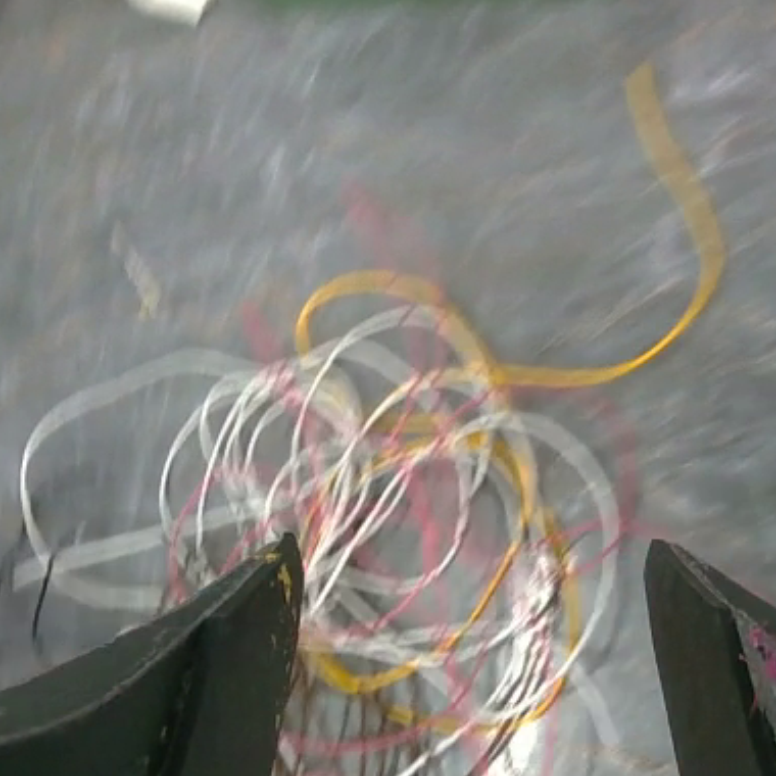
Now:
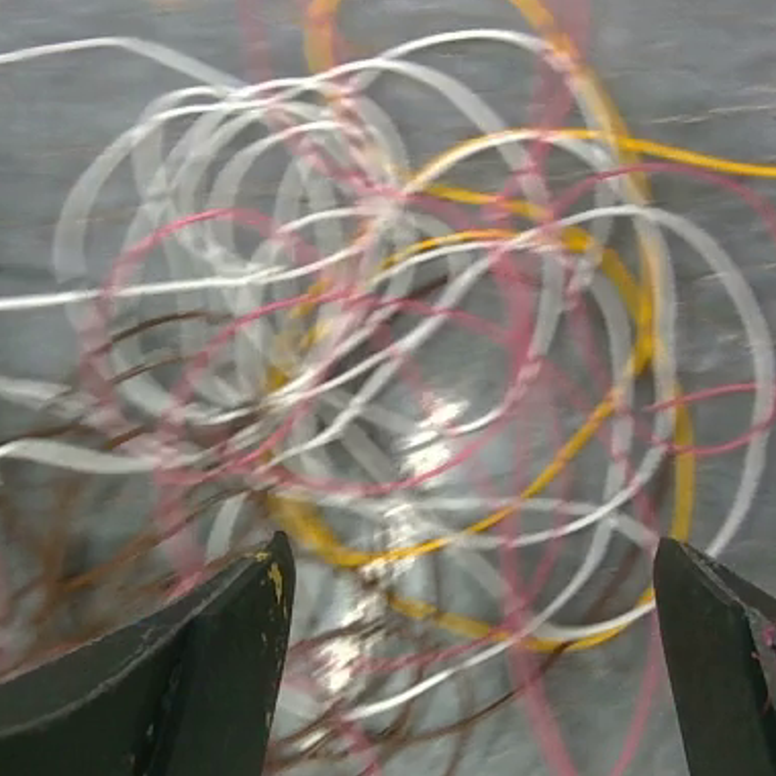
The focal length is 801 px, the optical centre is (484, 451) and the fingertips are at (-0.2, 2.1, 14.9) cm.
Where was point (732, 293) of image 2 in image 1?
[579, 460]
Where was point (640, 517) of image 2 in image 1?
[542, 625]
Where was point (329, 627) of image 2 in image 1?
[349, 739]
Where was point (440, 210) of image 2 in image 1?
[385, 437]
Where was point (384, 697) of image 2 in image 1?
out of view
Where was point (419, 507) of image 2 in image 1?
[398, 640]
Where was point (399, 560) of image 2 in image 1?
[389, 683]
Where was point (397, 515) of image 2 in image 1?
[384, 649]
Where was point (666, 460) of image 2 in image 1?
[557, 582]
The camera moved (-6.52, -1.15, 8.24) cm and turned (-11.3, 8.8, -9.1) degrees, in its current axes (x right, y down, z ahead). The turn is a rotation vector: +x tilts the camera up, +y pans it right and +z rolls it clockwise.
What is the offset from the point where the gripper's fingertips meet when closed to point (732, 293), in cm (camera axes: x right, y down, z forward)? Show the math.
Match in image 1: (579, 460)
Lens distortion: small
With the camera's turn undone = (579, 460) rotated by (11.3, -8.8, 9.1) degrees = (466, 306)
Shift in x = 466 − 732 = -266 px
Pixels from centre = 466 − 484 = -18 px
Depth = (focal length × move right − pixels from centre × move ahead) ÷ shift = (801 × (-6.52) − (-18) × 8.24) ÷ (-266) = (-5222.52 − (-148.32)) ÷ (-266) = -5074.2 ÷ (-266) = 19.1 cm
Right of the camera = (x − centre x) × depth ÷ focal length = (732 − 484) × 19.1 ÷ 801 = 5.9 cm
Down from the camera = (y − centre y) × depth ÷ focal length = (293 − 451) × 19.1 ÷ 801 = -3.8 cm
From the fingertips = (right, down, depth) − fingertips = (5.9, -3.8, 19.1) − (-0.2, 2.1, 14.9) = (6.1, -5.9, 4.2) cm
Would closing now pinch that exact spot? no
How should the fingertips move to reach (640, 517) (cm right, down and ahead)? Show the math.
Match in image 1: (542, 625)
Lens distortion: small
With the camera's turn undone = (542, 625) rotated by (11.3, -8.8, 9.1) degrees = (404, 462)
Shift in x = 404 − 640 = -236 px
Pixels from centre = 404 − 484 = -80 px
Depth = (focal length × move right − pixels from centre × move ahead) ÷ shift = (801 × (-6.52) − (-80) × 8.24) ÷ (-236) = (-5222.52 − (-659.2)) ÷ (-236) = -4563.32 ÷ (-236) = 19.3 cm
Right of the camera = (x − centre x) × depth ÷ focal length = (640 − 484) × 19.3 ÷ 801 = 3.8 cm
Down from the camera = (y − centre y) × depth ÷ focal length = (517 − 451) × 19.3 ÷ 801 = 1.6 cm
From the fingertips = (right, down, depth) − fingertips = (3.8, 1.6, 19.3) − (-0.2, 2.1, 14.9) = (4.0, -0.5, 4.4) cm
Would closing now pinch that exact spot? no
